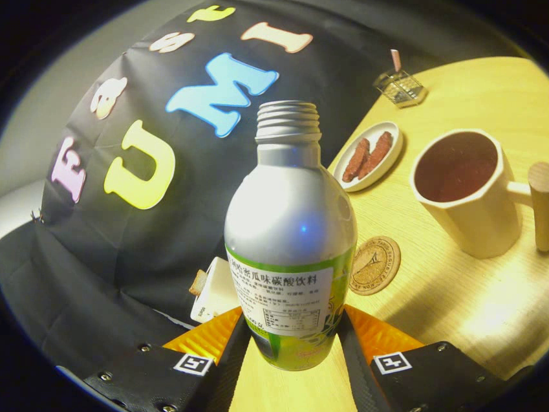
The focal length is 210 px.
How far is the small oval white dish at column 372, row 156 from where the picture was taken? No need to be exact.
Approx. 16 inches
Estimate depth: the cream cup at column 467, row 191. No need to be exact.
Approx. 6 inches
What is the Euclidean distance between the white square dish at column 213, row 292 and the round cork coaster at column 375, row 265? No need to be exact.
Approx. 12 inches
How far does the white square dish at column 213, row 292 lie from the point of view of this shot? No need to be exact.
Approx. 14 inches
I wonder if pixel column 284, row 297 is further away from the camera than the round cork coaster at column 375, row 265. Yes or no?
No
